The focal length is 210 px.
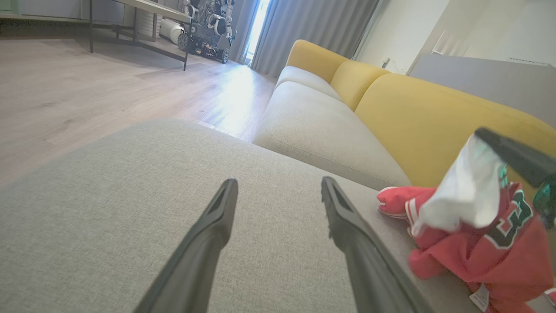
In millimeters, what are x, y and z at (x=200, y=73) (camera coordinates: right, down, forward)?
(-797, -949, 2154)

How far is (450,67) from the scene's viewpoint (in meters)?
1.248

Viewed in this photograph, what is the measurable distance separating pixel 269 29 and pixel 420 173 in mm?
3350

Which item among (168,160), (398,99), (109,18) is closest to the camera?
(168,160)

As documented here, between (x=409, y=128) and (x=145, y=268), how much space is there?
1.045 m

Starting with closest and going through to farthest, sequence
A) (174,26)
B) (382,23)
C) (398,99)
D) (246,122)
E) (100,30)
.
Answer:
(398,99), (246,122), (100,30), (382,23), (174,26)

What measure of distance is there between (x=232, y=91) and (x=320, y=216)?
6.480 ft

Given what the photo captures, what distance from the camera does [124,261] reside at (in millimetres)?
184

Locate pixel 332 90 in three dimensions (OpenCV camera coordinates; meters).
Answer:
(0.515, -0.724, 2.012)

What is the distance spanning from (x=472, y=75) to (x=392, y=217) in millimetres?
1213

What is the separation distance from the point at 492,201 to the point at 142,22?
3.484m

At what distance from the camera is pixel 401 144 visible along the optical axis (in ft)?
3.063

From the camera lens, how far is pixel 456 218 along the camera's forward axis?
221 millimetres

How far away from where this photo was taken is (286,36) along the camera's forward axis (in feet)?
10.782

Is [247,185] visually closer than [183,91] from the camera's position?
Yes

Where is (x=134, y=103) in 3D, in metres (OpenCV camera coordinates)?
(-0.812, -0.354, 1.178)

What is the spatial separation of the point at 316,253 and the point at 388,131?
3.275 feet

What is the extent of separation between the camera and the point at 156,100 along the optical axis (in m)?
1.313

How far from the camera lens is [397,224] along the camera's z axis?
37.6 centimetres

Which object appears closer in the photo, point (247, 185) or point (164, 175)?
point (164, 175)

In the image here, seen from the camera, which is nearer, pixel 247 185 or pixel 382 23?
pixel 247 185

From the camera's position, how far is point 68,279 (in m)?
0.160

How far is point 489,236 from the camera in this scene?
0.234m
